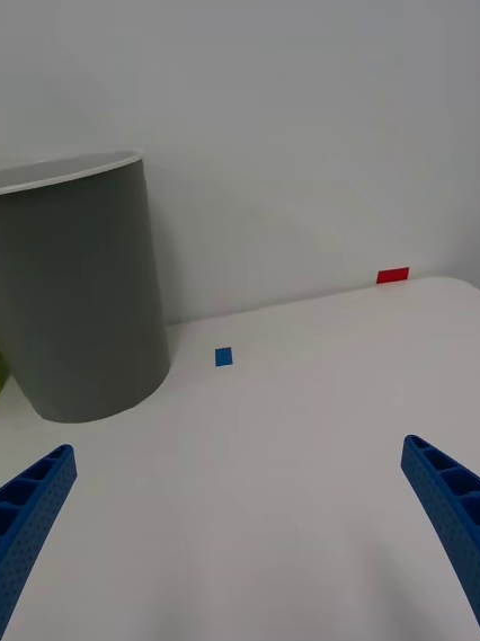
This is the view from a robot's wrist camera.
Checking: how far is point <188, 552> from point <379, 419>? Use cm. They're about 19.1 cm apart.
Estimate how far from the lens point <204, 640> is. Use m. Around 0.241 m.
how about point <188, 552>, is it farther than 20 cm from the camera yes
